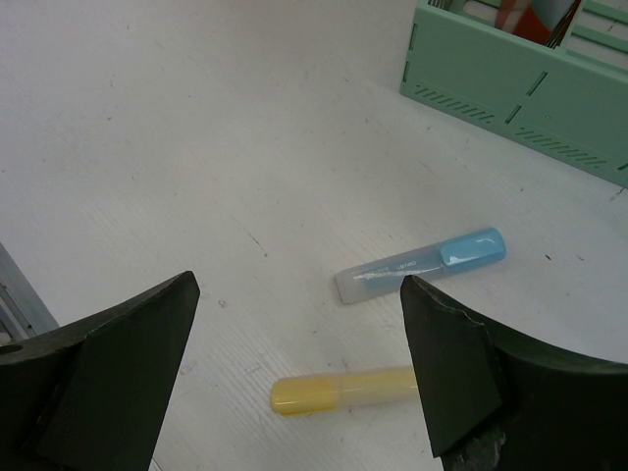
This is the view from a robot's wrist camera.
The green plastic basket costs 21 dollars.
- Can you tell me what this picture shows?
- A dark two-fingered gripper hovers over a white surface holding two capped, pen-like objects, with part of a green plastic basket in the top right corner.
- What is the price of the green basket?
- The green basket costs 21 dollars.
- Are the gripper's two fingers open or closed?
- Open, spread apart
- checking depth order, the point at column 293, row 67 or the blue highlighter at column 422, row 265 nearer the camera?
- The blue highlighter at column 422, row 265.
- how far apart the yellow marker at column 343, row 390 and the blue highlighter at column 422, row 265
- 9.8 cm.
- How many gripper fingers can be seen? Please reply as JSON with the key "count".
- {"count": 2}
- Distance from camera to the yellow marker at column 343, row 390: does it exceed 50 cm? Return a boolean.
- False
